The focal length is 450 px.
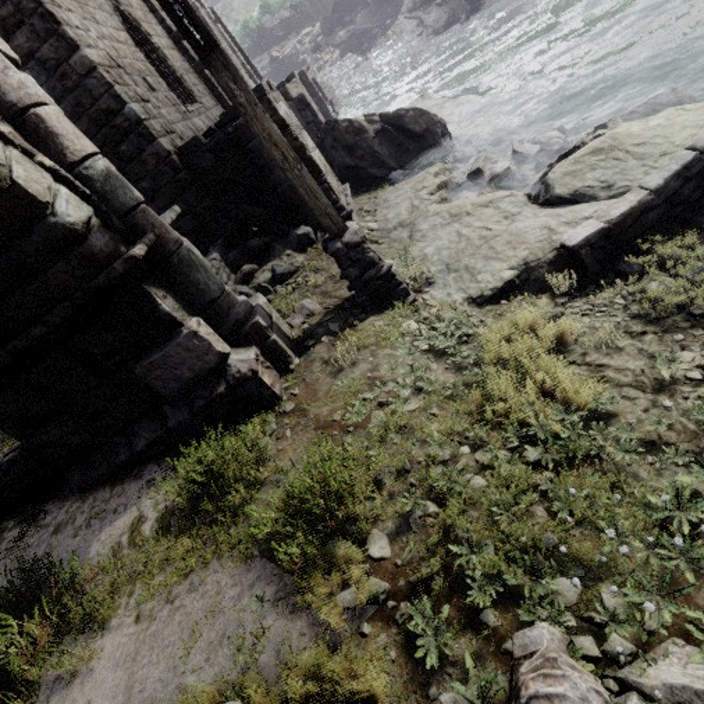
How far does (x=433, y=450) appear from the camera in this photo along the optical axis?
417cm

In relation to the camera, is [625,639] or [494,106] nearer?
[625,639]

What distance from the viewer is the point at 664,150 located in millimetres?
6606

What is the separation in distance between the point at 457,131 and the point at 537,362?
458 inches

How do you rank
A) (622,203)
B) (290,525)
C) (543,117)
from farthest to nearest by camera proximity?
(543,117)
(622,203)
(290,525)

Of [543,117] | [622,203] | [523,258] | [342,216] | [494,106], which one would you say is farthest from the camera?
[494,106]

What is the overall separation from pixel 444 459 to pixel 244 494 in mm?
2079

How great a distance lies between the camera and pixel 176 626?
3.86 metres

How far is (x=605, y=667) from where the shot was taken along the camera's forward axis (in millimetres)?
2605

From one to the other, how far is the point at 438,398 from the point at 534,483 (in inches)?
53.7

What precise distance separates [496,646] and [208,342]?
403cm

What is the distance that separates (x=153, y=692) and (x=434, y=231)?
7.70 meters

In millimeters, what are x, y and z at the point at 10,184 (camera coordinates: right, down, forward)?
(-2901, -1443, 3850)

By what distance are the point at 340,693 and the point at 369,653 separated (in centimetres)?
31

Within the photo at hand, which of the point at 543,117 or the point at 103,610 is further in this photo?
the point at 543,117

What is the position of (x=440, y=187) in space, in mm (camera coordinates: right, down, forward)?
(2181, -4061, 10576)

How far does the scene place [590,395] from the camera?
13.2ft

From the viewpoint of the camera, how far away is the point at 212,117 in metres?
14.8

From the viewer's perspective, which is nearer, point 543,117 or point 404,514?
point 404,514

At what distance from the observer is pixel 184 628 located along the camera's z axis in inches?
150

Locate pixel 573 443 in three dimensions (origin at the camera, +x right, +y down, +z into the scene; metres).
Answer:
(1.80, 0.72, 3.56)

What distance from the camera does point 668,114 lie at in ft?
23.4

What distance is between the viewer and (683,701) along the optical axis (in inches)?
91.8
